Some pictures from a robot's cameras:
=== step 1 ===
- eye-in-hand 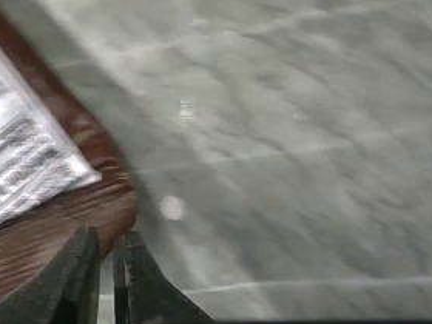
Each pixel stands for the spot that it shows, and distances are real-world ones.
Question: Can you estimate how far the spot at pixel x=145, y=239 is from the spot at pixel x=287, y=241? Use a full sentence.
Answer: The distance from the spot at pixel x=287, y=241 to the spot at pixel x=145, y=239 is 1.7 inches.

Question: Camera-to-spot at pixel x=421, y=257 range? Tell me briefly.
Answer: The depth of the spot at pixel x=421, y=257 is 6.8 inches.

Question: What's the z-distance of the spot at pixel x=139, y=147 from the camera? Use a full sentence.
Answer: The depth at the spot at pixel x=139, y=147 is 7.1 inches.

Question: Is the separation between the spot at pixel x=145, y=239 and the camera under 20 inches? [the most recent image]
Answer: yep

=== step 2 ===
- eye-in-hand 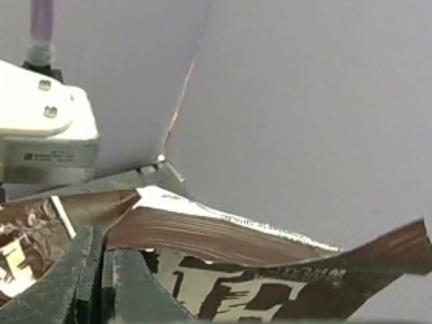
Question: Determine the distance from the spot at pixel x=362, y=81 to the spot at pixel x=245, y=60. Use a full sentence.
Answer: Going straight from the spot at pixel x=362, y=81 to the spot at pixel x=245, y=60 covers 6.7 inches.

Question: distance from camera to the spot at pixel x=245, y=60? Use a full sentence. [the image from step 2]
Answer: The photo places the spot at pixel x=245, y=60 at a depth of 29.3 inches.

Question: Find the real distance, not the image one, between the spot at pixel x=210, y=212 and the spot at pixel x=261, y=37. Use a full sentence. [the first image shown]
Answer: The estimated distance from the spot at pixel x=261, y=37 to the spot at pixel x=210, y=212 is 2.0 inches.

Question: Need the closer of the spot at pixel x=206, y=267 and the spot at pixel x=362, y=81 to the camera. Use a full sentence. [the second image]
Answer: Out of the spot at pixel x=206, y=267 and the spot at pixel x=362, y=81, closest to the camera is the spot at pixel x=206, y=267.

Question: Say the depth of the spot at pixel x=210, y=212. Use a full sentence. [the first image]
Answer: From the lens, the spot at pixel x=210, y=212 is about 7.1 inches away.

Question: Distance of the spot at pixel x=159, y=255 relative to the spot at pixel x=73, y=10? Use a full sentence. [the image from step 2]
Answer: The direct distance between the spot at pixel x=73, y=10 and the spot at pixel x=159, y=255 works out to 21.4 inches.

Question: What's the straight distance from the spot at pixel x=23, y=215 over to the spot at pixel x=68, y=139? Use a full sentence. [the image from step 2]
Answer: distance from the spot at pixel x=23, y=215 to the spot at pixel x=68, y=139 is roughly 3.2 inches

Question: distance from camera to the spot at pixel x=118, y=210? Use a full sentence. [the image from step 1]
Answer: From where the picture was taken, the spot at pixel x=118, y=210 is about 6.6 inches away.

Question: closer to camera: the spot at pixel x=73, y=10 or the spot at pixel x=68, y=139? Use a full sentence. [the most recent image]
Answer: Comparing the spot at pixel x=73, y=10 and the spot at pixel x=68, y=139, the smaller distance from the camera belongs to the spot at pixel x=68, y=139.

